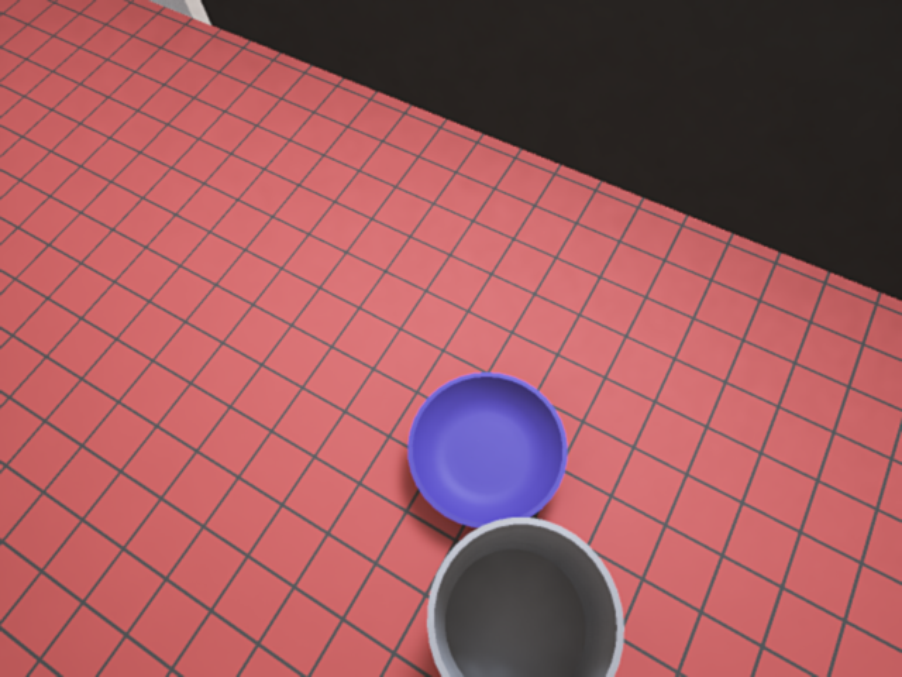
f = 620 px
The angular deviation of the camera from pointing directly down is 26°.
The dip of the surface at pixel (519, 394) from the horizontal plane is 46°.
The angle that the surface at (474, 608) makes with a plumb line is 90°.
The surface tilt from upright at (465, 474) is 90°.
